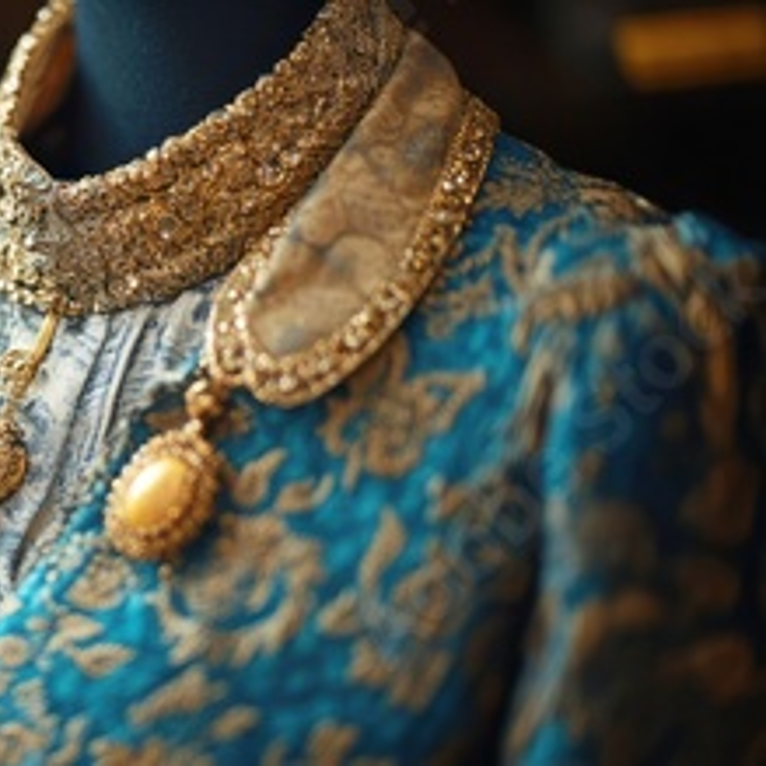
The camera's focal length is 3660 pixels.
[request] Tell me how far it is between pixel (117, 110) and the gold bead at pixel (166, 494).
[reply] Approximately 14.6cm.
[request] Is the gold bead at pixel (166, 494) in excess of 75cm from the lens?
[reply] Yep
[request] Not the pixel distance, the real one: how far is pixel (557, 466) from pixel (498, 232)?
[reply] That's roughly 8.5cm.
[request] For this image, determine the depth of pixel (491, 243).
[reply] I'd say 106.7cm.
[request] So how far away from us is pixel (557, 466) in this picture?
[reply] Around 101.6cm.
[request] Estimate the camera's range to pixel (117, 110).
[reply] It's roughly 115.0cm from the lens.
